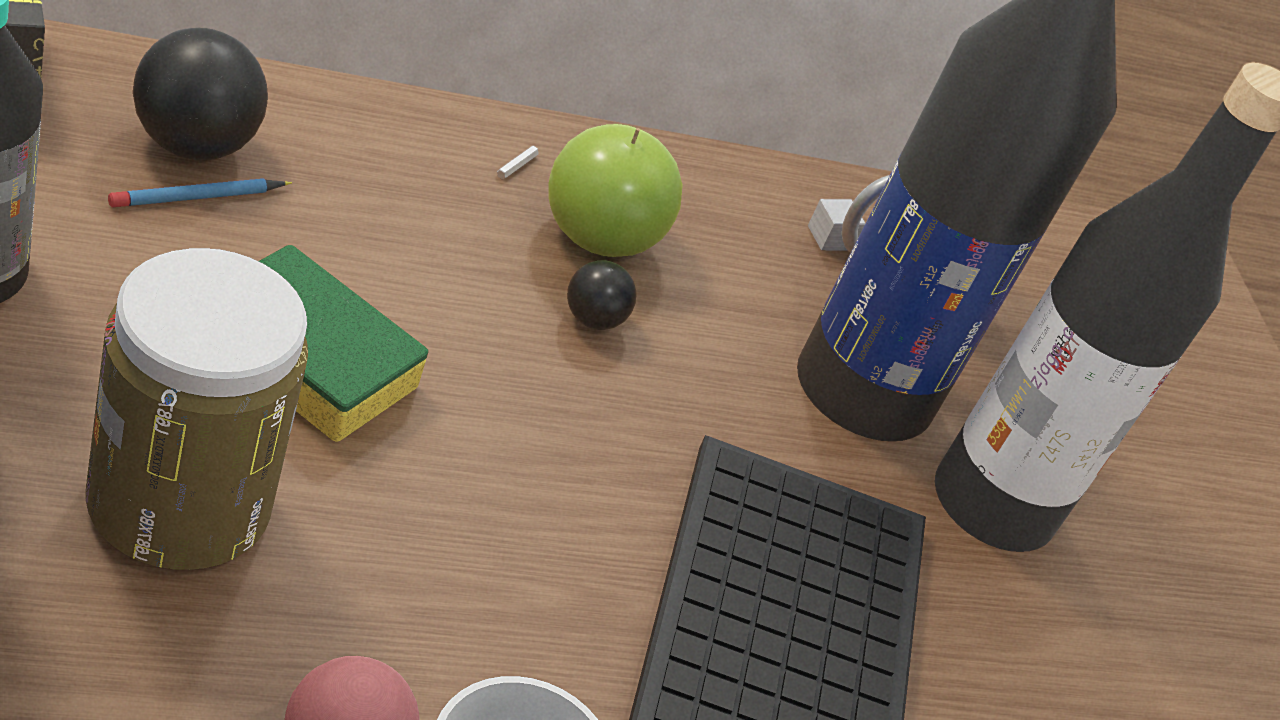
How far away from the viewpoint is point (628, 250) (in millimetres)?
1028

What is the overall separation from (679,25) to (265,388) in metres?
0.867

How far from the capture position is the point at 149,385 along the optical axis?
2.376ft

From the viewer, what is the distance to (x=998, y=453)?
0.942 meters

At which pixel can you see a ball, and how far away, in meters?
(601,295), 0.978 meters

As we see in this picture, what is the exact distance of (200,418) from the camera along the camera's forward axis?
2.387 ft

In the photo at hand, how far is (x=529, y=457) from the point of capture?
0.919 m

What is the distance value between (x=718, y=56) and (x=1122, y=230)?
0.747 meters

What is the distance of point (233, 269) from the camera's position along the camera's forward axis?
2.501 feet

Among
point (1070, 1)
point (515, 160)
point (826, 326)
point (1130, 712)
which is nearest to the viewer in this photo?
point (1070, 1)

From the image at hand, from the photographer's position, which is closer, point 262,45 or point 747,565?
point 747,565

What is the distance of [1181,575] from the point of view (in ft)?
3.296

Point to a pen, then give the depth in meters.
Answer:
[192,192], 0.977 meters

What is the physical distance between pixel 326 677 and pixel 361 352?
0.219 metres

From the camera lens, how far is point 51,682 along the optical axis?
743 millimetres

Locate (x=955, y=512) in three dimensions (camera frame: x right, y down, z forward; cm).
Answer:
(17.7, 8.6, 97.8)

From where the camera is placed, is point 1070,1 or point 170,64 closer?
point 1070,1

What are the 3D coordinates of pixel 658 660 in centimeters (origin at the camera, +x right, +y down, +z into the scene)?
(0.9, 14.3, 83.0)

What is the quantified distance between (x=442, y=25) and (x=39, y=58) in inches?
22.72
